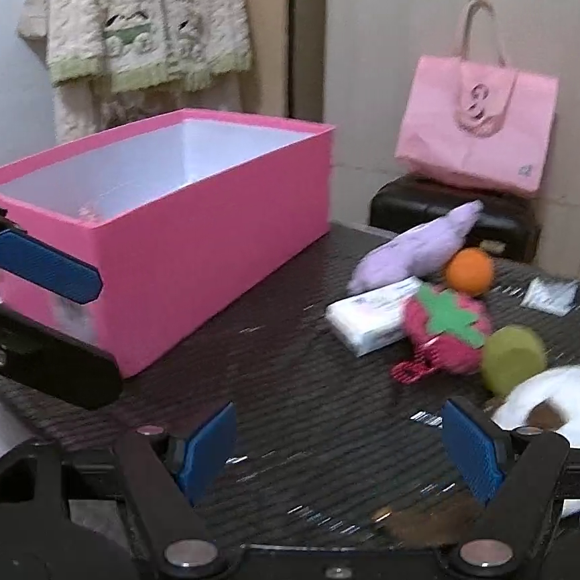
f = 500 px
Q1. For the pink box at x=186, y=208 to end up horizontally centred in the image, which way sideways does it need to move?
A1. Right.

Q2. From the lilac plush toy at x=424, y=247, in which camera directions and by how much does the black suitcase at x=506, y=229 lie? Left/right, up/down, forward/back please. Report lengths in metres.
A2. Right: 0.270 metres; up: 0.097 metres; forward: 0.567 metres.

Q3. Against the black suitcase at x=506, y=229 as a reference, what is the depth of the pink box at x=186, y=208 relative to the camera? Answer farther or closer.
A3. Closer.

Q4. Check this for me: is the lilac plush toy wider than 0.05 metres?
A4. No.

